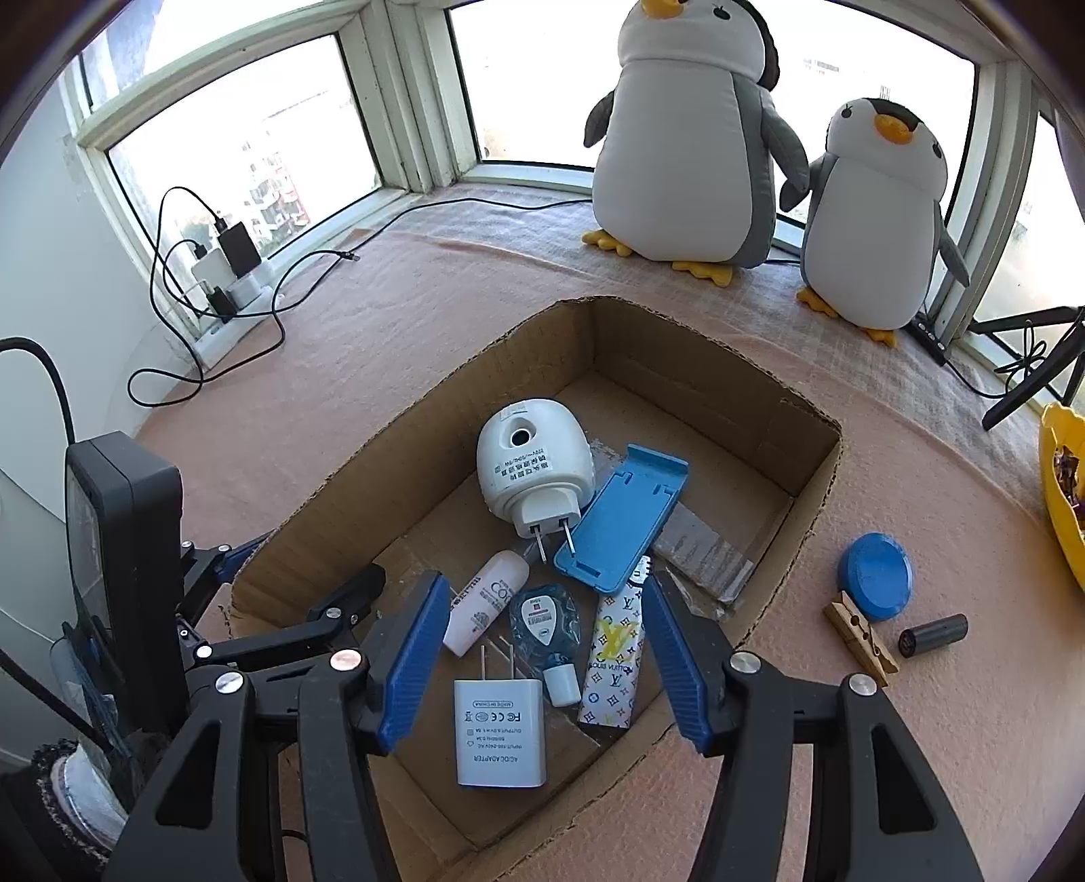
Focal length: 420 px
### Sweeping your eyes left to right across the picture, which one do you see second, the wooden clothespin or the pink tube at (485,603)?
the wooden clothespin

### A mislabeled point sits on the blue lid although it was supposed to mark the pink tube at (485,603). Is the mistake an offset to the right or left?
right

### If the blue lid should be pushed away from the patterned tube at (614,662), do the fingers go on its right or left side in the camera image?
left

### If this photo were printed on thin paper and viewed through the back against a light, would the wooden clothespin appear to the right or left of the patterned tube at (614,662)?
left

